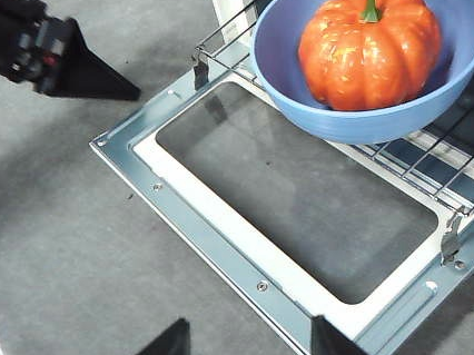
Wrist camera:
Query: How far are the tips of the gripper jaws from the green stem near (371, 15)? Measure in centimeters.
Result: approximately 22.8 cm
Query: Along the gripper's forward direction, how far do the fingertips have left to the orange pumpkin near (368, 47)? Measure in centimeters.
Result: approximately 19.1 cm
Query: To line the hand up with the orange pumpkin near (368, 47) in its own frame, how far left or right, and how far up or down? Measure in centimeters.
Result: 6.7 cm right; 5.7 cm up
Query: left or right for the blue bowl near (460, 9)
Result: right
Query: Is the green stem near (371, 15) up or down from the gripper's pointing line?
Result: up
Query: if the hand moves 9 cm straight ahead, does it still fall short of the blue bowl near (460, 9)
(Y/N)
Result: Y
